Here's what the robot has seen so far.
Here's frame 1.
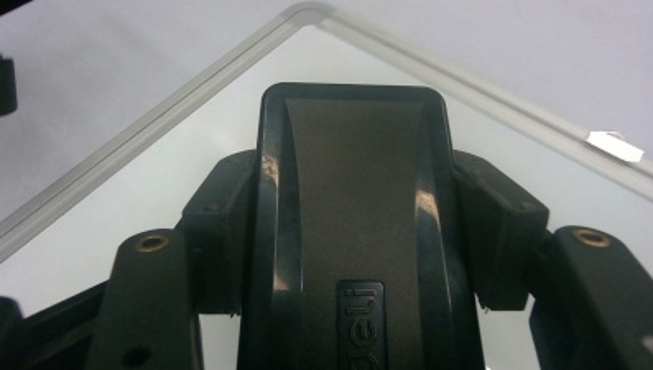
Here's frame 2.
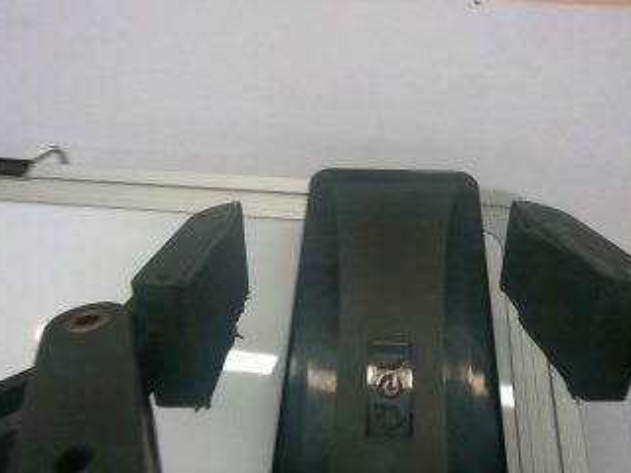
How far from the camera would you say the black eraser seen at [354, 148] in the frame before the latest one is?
0.090 meters
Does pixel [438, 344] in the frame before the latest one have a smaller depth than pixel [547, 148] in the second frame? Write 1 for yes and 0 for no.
1
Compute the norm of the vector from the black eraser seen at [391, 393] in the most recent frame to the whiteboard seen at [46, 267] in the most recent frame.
0.132 meters
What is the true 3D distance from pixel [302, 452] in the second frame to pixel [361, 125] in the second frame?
0.140 meters
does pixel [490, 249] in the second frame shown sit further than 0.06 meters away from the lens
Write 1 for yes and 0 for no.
1
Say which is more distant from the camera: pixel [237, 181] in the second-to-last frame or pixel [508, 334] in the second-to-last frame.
pixel [508, 334] in the second-to-last frame
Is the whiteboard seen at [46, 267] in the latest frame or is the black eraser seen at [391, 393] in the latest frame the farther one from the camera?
the whiteboard
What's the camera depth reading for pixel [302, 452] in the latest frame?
0.095 meters
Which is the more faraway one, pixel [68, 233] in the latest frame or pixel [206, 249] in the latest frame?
pixel [68, 233] in the latest frame
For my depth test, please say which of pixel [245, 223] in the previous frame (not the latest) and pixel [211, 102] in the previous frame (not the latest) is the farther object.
pixel [211, 102] in the previous frame (not the latest)
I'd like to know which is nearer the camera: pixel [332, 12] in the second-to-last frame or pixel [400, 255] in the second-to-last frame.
pixel [400, 255] in the second-to-last frame
